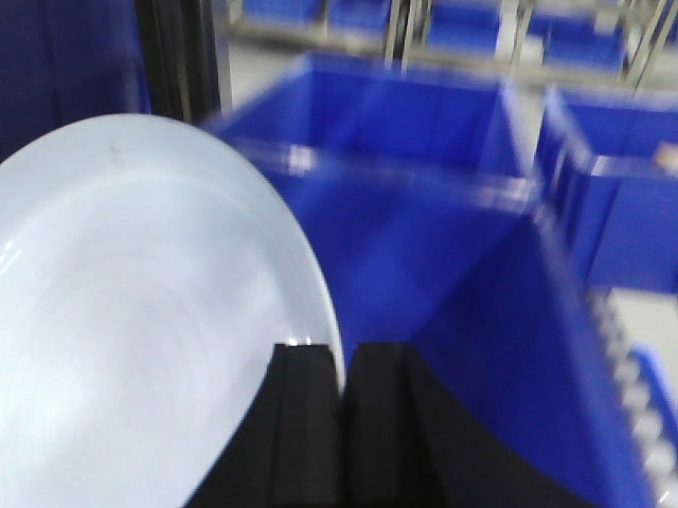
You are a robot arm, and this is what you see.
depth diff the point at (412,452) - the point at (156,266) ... -0.08 m.
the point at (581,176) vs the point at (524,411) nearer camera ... The point at (524,411).
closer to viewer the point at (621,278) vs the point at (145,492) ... The point at (145,492).
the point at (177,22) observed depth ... 0.73 m.
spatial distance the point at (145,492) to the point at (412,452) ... 0.11 m.
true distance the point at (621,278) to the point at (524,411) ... 0.30 m.
